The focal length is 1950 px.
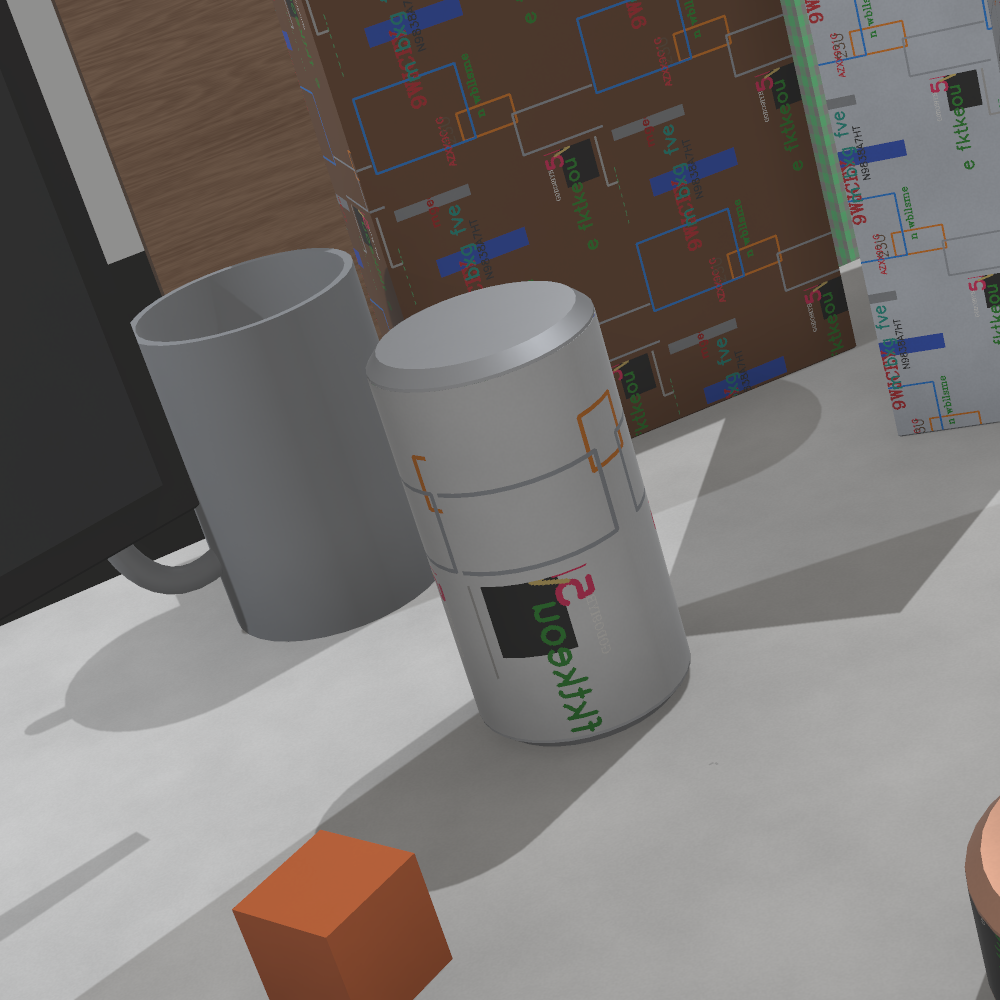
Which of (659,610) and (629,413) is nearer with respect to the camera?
(659,610)

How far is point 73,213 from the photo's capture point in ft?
1.746

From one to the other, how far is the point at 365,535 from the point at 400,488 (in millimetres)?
21

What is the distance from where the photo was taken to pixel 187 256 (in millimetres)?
2513

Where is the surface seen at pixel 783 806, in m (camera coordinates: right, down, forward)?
(0.074, 0.080, 0.508)

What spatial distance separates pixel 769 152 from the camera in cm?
72.9

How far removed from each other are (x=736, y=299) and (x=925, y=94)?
0.138 meters

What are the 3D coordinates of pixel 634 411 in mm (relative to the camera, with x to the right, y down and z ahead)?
(52, -34, 745)

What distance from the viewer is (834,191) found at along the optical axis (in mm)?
2353

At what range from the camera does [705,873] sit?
0.491 m

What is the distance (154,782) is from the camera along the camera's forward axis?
61.3 centimetres

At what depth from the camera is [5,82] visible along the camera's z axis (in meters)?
0.514

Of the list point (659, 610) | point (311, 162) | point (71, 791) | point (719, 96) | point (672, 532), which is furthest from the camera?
point (311, 162)

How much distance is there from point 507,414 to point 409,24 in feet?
0.697

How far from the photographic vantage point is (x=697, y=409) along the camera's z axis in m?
0.753

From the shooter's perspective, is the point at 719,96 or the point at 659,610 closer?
the point at 659,610

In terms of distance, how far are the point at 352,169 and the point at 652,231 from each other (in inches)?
4.58
